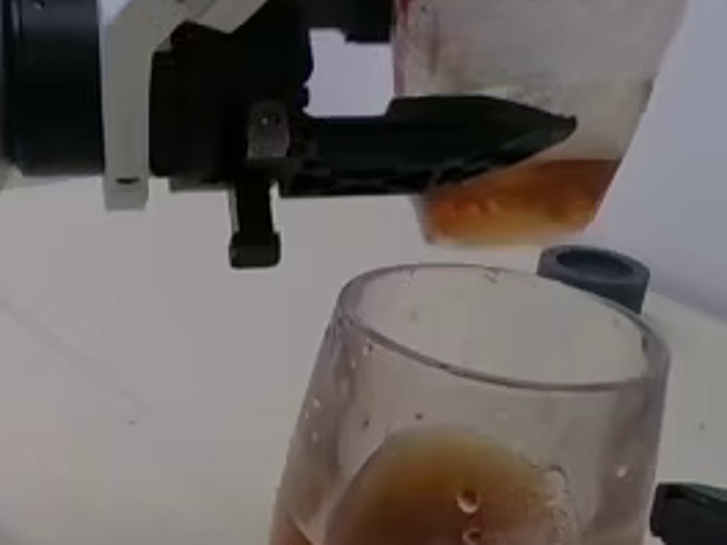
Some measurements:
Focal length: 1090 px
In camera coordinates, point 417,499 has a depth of 19.0 centimeters.
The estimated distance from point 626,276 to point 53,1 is 47.6 centimeters.
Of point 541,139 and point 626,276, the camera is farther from point 626,276.
